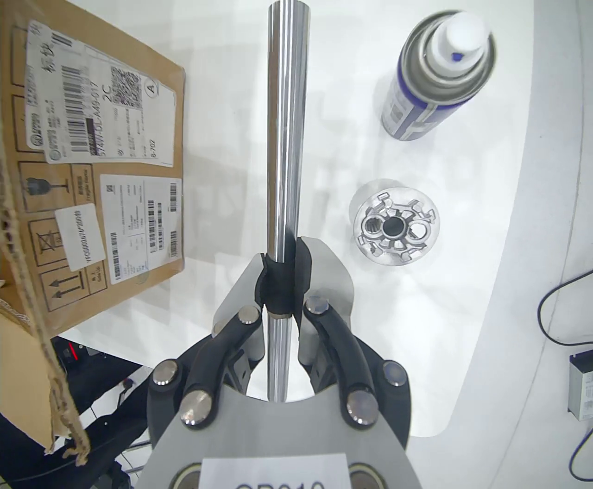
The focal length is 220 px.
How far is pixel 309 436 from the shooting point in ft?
0.182

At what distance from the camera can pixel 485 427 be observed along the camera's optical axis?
2.654 feet

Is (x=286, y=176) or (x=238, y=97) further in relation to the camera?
(x=238, y=97)

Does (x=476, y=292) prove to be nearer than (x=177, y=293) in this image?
Yes

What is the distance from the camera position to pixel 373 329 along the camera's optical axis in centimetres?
25.4

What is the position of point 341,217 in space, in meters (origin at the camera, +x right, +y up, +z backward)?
(0.053, 0.027, -0.231)

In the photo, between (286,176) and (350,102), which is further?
(350,102)

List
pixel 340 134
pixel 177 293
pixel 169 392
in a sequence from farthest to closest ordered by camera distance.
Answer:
pixel 177 293, pixel 340 134, pixel 169 392

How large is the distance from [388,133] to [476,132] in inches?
2.88

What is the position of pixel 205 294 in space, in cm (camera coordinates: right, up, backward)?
(-11.7, -7.0, -31.3)

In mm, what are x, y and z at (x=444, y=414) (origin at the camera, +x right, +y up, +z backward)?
(187, -204, -260)

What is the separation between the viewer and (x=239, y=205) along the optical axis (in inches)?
10.25

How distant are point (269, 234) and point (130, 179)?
0.579 ft

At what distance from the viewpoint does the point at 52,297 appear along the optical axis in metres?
0.161

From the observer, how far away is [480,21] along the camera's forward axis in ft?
0.242

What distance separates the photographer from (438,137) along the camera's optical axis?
0.619ft

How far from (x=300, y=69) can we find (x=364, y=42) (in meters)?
0.162

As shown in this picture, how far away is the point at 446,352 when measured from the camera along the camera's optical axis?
0.781 feet

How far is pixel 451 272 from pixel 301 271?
0.187 metres

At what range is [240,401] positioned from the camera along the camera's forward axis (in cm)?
6.1

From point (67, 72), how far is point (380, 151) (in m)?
0.246

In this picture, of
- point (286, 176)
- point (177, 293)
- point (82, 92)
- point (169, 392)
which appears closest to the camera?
point (169, 392)

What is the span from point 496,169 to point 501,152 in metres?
0.015
